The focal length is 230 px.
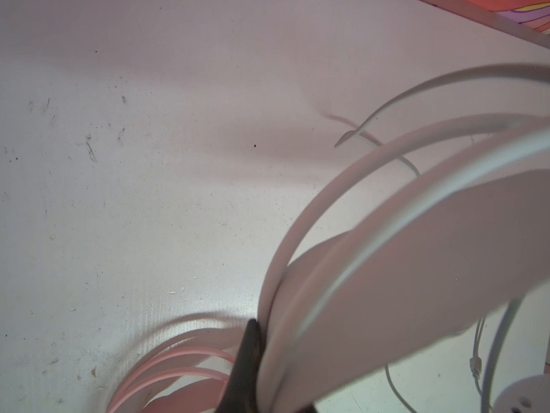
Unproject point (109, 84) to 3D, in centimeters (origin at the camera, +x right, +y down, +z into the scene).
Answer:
(-14.9, -10.3, 19.7)

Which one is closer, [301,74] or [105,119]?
[105,119]

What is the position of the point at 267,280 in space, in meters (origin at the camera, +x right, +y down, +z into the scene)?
(-0.003, 0.027, 0.093)

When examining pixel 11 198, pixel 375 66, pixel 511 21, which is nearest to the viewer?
pixel 11 198

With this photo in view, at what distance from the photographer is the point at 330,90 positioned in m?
0.28

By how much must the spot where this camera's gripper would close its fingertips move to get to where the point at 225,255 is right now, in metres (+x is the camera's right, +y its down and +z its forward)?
(-0.049, 0.001, 0.157)

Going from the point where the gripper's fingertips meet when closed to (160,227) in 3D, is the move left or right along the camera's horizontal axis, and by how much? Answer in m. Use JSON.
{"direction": "left", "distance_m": 0.109}

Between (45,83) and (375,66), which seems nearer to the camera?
(45,83)

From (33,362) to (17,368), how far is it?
12 millimetres

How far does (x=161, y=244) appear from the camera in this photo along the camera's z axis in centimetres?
22.7

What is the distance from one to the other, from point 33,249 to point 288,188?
0.807ft

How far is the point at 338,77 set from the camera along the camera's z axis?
27.8 centimetres

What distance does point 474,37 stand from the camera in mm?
350

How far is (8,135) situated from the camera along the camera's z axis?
17.7cm

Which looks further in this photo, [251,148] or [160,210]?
[251,148]

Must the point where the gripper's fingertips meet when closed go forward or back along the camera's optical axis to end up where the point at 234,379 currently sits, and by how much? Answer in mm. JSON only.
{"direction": "back", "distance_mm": 29}

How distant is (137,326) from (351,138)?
31.0 centimetres

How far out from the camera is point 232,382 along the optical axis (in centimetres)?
6.5

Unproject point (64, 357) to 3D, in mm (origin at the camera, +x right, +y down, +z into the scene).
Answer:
(-197, 131, 207)

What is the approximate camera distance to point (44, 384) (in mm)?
204

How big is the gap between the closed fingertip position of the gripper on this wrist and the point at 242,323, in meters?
0.19

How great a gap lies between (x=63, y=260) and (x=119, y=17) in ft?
0.69

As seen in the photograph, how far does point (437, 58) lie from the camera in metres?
0.33

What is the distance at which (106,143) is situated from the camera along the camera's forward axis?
20.1 centimetres

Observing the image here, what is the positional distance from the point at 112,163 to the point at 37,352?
0.17 m

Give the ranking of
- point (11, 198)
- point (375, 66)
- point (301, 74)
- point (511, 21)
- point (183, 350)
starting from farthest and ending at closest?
point (511, 21), point (375, 66), point (301, 74), point (183, 350), point (11, 198)

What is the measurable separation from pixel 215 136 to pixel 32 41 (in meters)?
0.16
